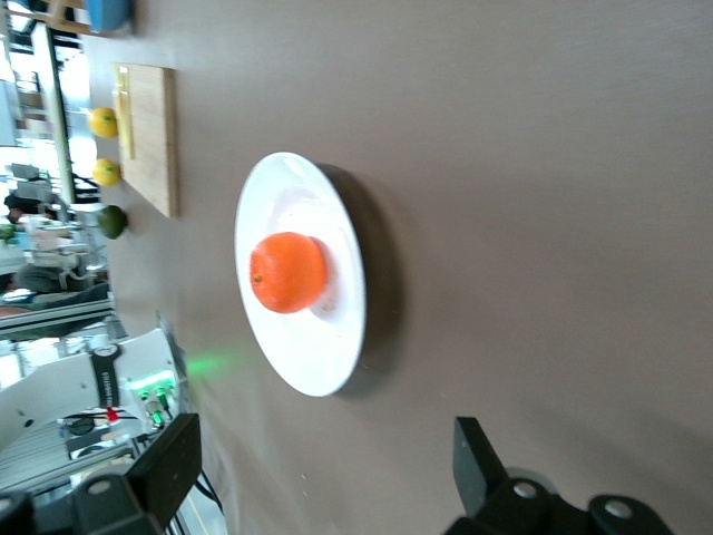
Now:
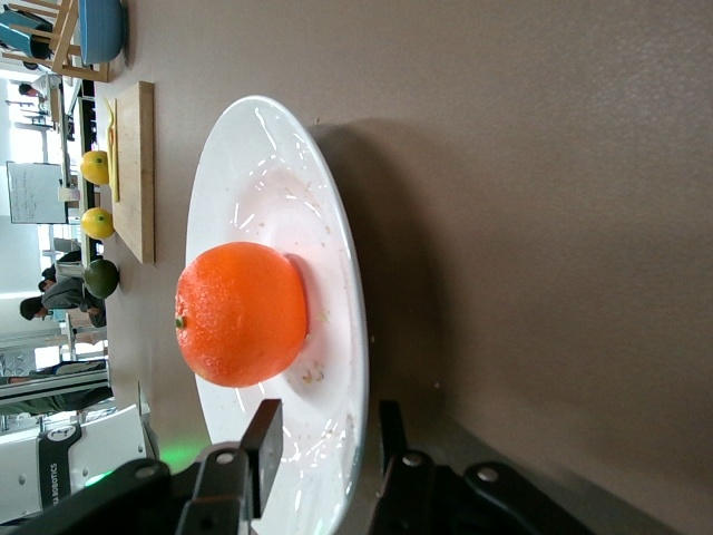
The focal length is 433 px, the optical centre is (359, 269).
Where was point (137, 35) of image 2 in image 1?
[149, 15]
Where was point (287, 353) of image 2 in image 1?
[315, 295]
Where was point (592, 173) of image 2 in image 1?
[456, 230]
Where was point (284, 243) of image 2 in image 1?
[307, 229]
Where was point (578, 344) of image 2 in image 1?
[450, 296]
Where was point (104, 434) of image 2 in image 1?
[139, 350]
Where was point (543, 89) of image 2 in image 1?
[441, 190]
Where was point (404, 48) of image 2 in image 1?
[383, 144]
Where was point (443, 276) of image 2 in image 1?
[399, 262]
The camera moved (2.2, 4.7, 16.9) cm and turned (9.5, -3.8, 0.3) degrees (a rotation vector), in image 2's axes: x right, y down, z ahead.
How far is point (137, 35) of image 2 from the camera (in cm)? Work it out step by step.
Match in image 1: (149, 15)
Lens distortion: small
Corrected for the turn = (149, 15) rotated by (-9.5, 3.8, -0.3) degrees = (197, 110)
Disparity in y = 110 - 35 = 75 px
Pixels from centre = 110 - 269 = -159 px
Depth = (focal length · move down - pixels from centre · move ahead) / disparity = (433 · 4.7 - (-159) · 16.9) / 75 = (2035.1 - (-2687.1)) / 75 = 4722.2 / 75 = 63.0 cm
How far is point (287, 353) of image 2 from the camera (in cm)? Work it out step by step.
Match in image 1: (315, 295)
Lens distortion: small
Corrected for the turn = (315, 295) rotated by (-9.5, 3.8, -0.3) degrees = (344, 368)
Disparity in x = 344 - 287 = 57 px
Pixels from centre = 344 - 359 = -15 px
Depth = (focal length · move right - pixels from centre · move ahead) / disparity = (433 · 2.2 - (-15) · 16.9) / 57 = (952.6 - (-253.5)) / 57 = 1206.1 / 57 = 21.2 cm
